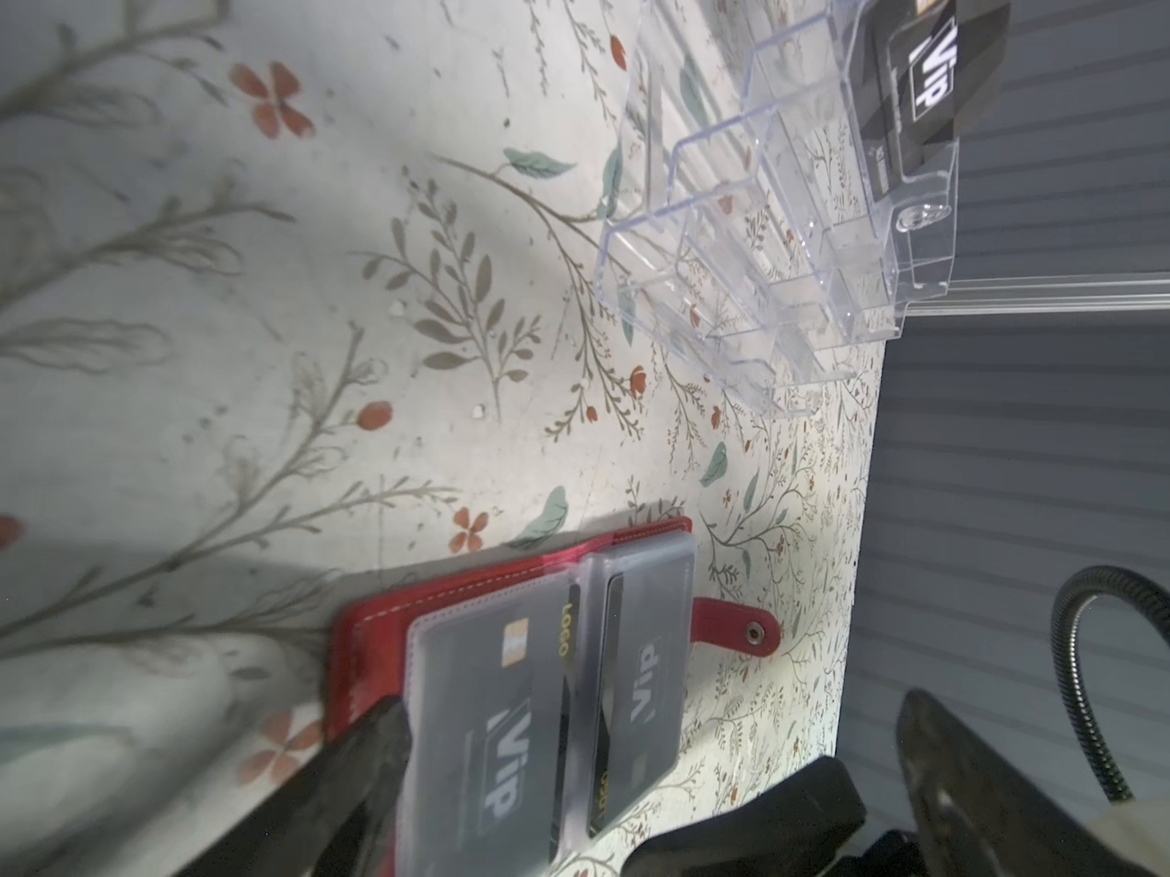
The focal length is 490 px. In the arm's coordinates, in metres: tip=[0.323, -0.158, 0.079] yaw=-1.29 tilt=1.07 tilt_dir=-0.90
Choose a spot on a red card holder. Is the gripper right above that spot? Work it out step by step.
Red card holder: pixel (373, 631)
Spot straight below the gripper: (474, 645)
Gap right in the picture ≈ -0.021 m
Gap up in the picture ≈ 0.010 m
Picture right, in the arm's axes = (cos(yaw), sin(yaw)) = (cos(-1.29), sin(-1.29)) = (0.277, -0.961)
Picture up, in the arm's axes = (-sin(yaw), cos(yaw)) = (0.961, 0.277)
Move = gap right × picture right + gap up × picture up = -0.021 × (0.277, -0.961) + 0.010 × (0.961, 0.277) = (0.004, 0.023) m
Goal = tip + move = (0.323, -0.158) + (0.004, 0.023) = (0.327, -0.135) m
Length of the move = √(0.004² + 0.023²) = 0.023 m
Lined up (within 0.02 m)? 0.023 ≥ 0.02, so no
